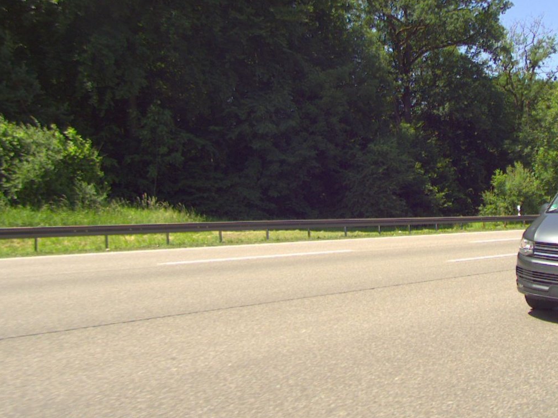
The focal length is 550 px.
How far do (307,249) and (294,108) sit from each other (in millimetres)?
19450

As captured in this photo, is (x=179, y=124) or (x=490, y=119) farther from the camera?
(x=490, y=119)

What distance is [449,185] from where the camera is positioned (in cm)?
4494

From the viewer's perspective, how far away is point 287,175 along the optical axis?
1376 inches

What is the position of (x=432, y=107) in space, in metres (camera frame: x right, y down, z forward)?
(14.70, -9.32, 51.43)

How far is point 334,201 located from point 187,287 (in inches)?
1209

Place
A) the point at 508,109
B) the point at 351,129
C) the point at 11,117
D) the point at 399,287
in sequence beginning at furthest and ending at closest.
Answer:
the point at 508,109 → the point at 351,129 → the point at 11,117 → the point at 399,287

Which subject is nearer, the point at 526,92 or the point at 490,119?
the point at 490,119

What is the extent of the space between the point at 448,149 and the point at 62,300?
4962 cm

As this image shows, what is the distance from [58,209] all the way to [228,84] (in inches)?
595

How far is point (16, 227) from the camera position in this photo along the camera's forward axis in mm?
19422

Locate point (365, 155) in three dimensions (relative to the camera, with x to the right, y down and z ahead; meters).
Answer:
(5.87, -3.47, 36.55)

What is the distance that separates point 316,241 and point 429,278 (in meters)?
10.5

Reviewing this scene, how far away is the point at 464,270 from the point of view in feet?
36.8

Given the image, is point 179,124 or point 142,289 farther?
point 179,124

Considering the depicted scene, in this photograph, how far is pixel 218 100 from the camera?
3790 centimetres

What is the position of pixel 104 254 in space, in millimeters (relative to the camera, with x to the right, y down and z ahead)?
(-4811, 1217, 16052)

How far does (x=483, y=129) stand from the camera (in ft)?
165

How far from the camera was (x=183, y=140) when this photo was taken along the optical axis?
31.6 m

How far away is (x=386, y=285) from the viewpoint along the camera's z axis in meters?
9.16

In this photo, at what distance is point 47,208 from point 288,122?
16.2m

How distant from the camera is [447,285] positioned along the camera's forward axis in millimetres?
9110

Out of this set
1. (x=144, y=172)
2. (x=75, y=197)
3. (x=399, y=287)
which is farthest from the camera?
(x=144, y=172)
